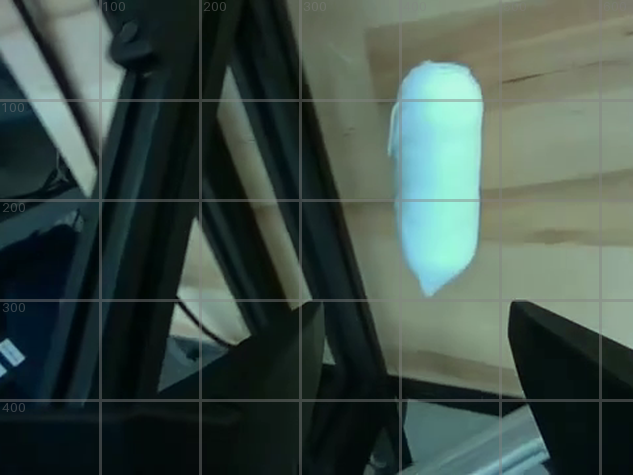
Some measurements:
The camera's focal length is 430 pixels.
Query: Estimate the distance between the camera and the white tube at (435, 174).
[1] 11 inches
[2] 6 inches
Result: 2
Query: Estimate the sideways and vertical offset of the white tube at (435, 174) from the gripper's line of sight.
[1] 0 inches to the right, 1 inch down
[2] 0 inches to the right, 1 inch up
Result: 2
